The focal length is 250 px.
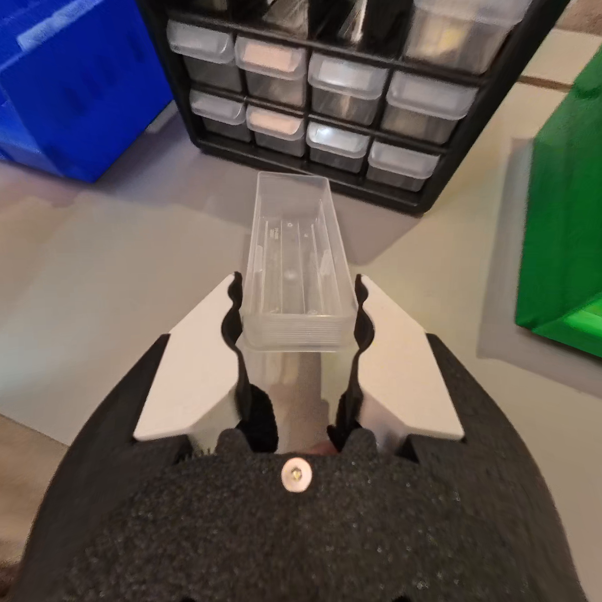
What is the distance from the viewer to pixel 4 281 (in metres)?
0.225

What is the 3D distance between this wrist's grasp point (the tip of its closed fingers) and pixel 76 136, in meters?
0.264

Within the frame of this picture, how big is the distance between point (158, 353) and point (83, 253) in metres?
0.230

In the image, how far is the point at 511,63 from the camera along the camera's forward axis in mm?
141

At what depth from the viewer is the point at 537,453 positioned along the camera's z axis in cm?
17.8

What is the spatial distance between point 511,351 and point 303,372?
172 mm

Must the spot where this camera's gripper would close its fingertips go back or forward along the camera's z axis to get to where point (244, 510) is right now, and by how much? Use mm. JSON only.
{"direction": "back", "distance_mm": 107}

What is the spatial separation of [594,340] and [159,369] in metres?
0.254

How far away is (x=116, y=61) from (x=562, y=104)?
1.507ft

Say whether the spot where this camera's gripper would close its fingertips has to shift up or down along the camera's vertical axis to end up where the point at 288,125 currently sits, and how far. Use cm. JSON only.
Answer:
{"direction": "up", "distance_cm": 14.2}

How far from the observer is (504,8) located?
0.127 meters

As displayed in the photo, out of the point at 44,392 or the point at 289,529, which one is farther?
the point at 44,392

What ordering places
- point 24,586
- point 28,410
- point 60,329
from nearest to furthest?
point 24,586 → point 28,410 → point 60,329

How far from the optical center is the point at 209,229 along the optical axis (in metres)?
0.250

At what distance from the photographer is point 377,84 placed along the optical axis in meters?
0.176

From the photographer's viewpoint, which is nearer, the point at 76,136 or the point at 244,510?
the point at 244,510

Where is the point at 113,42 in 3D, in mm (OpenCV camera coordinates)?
(-176, -241, 236)

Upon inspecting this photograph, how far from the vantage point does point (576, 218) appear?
0.185 m

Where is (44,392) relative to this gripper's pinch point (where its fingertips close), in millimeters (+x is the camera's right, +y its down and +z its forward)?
(-192, 84, 38)

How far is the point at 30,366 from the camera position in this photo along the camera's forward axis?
0.647 feet

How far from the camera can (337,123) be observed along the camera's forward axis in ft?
0.702

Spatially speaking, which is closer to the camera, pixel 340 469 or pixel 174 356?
pixel 340 469

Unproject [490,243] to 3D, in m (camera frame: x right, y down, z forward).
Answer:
(0.186, -0.057, 0.248)

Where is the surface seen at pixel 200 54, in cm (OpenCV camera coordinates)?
(-7.8, -19.3, 19.7)

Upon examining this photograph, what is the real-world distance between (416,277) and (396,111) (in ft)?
0.439

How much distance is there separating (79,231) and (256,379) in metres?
0.229

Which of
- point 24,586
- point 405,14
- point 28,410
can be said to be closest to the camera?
point 24,586
